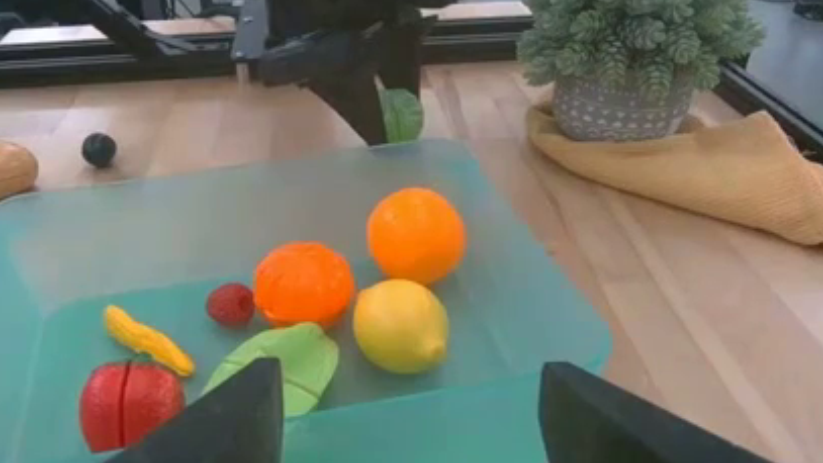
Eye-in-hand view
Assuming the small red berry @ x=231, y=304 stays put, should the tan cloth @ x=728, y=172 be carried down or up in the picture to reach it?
Down
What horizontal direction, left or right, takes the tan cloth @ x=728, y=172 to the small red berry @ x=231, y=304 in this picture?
Left
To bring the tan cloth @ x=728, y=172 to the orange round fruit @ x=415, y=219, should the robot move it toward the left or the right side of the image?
Left
